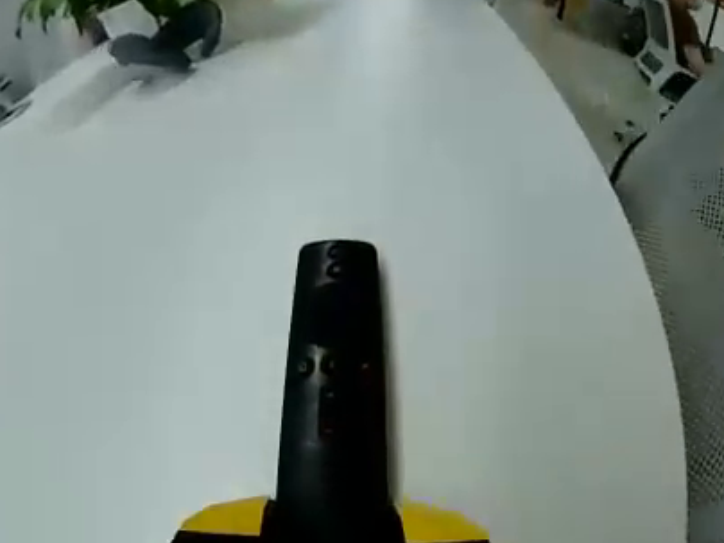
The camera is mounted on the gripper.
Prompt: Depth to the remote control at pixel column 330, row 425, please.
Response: 11.4 cm

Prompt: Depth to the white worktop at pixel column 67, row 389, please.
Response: 14.7 cm

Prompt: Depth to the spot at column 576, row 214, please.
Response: 21.5 cm

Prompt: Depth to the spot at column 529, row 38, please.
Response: 283.2 cm

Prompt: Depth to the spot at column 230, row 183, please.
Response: 24.0 cm

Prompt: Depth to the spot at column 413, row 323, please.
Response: 16.9 cm

